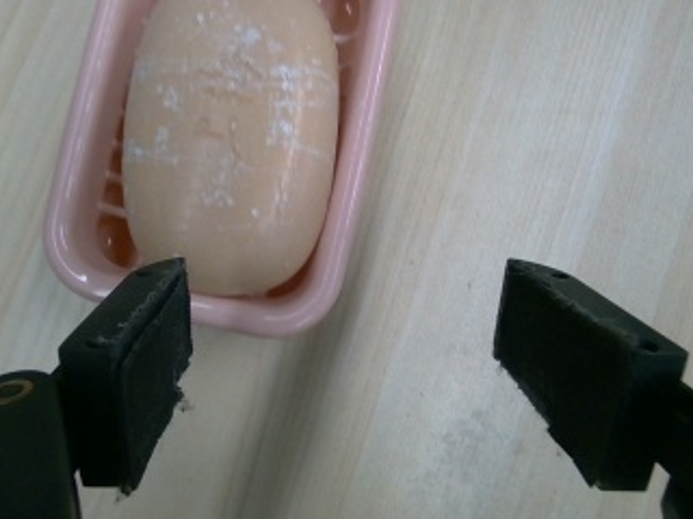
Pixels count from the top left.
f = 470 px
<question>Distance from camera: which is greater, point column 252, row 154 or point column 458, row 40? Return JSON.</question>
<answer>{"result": "point column 458, row 40"}</answer>
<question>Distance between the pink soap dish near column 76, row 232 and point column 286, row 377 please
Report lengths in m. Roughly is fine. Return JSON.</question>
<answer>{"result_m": 0.08}</answer>
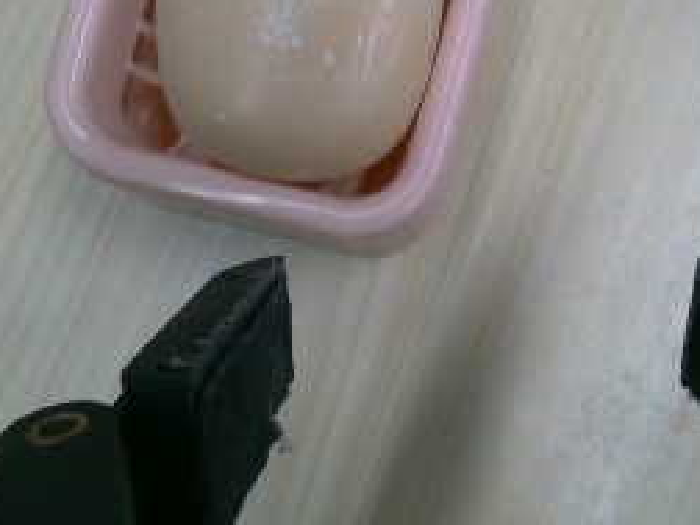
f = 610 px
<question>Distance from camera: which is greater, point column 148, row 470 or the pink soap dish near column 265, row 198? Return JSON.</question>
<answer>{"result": "pink soap dish near column 265, row 198"}</answer>
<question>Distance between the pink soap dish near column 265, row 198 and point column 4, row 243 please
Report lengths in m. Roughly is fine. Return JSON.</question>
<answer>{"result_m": 0.08}</answer>
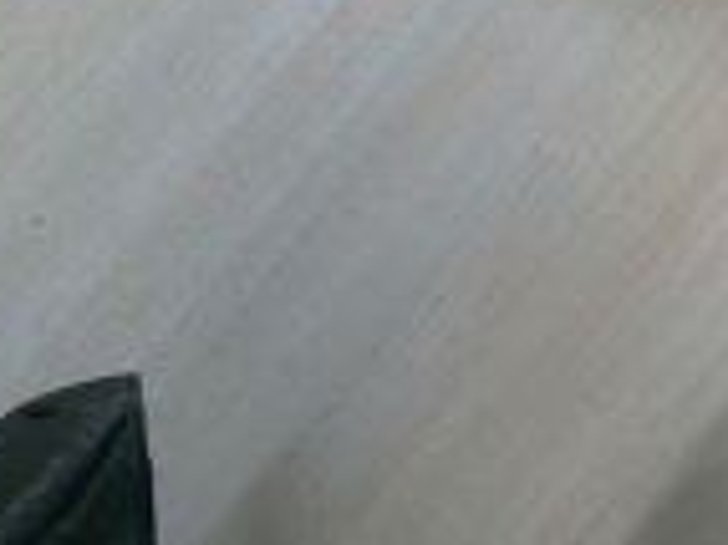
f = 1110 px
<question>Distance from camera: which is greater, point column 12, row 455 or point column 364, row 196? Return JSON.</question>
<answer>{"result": "point column 364, row 196"}</answer>
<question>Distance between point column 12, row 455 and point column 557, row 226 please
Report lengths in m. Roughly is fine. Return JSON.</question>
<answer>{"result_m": 0.07}</answer>
